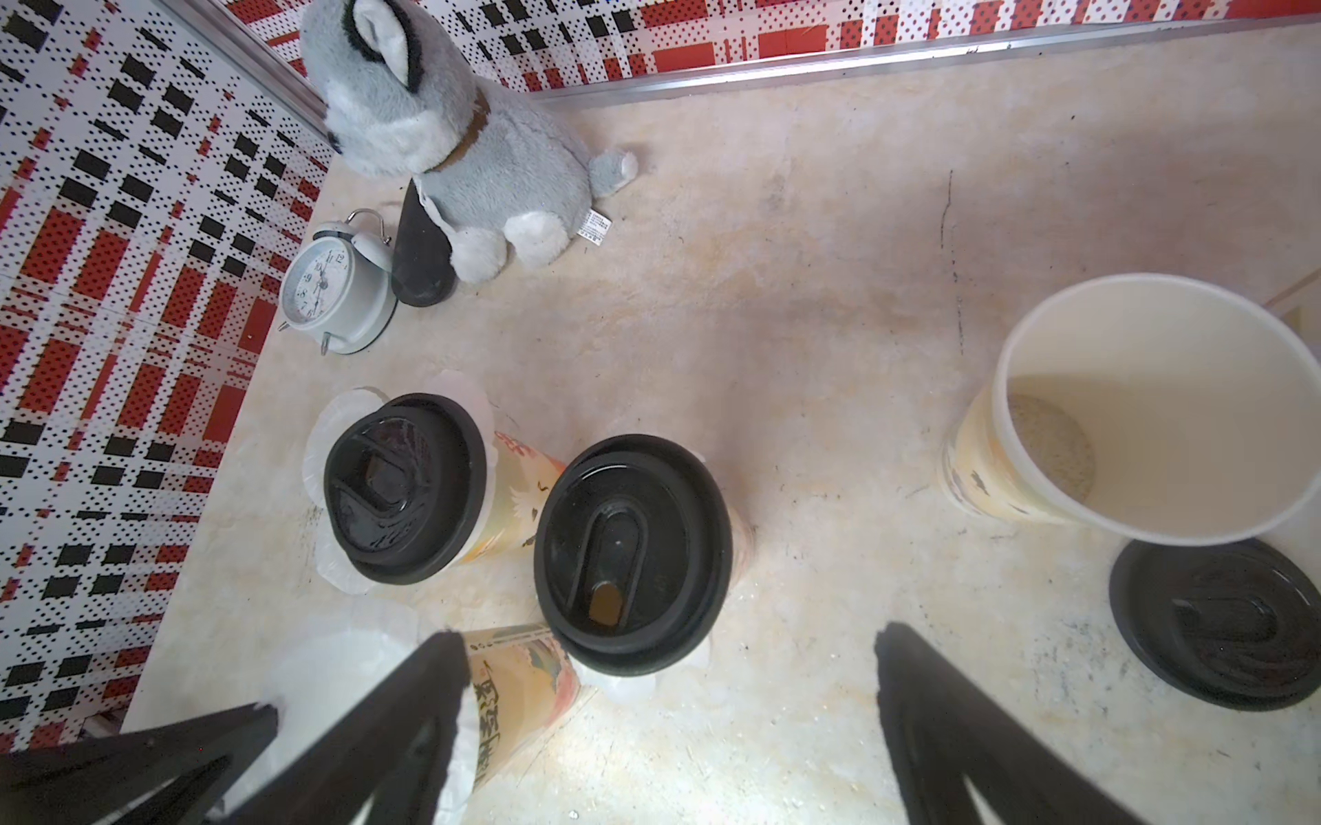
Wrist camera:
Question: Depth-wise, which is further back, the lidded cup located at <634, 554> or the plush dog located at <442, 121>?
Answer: The plush dog

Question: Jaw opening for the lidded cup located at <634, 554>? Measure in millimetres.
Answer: 82 mm

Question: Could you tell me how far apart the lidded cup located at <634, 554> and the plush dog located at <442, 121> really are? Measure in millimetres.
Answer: 331 mm

